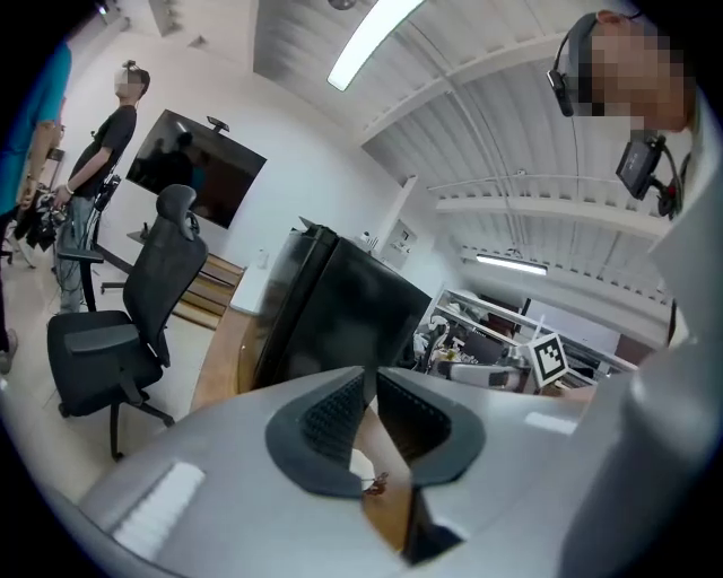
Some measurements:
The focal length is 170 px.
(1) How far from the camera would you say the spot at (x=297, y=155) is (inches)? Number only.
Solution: 57.5
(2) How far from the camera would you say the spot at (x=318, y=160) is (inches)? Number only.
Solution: 62.2
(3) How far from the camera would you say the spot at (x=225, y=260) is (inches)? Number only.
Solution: 55.3
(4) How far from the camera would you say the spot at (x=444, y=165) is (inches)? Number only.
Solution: 65.8
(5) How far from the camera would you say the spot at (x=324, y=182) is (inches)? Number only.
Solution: 66.5
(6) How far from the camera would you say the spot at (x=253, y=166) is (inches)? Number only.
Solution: 43.0
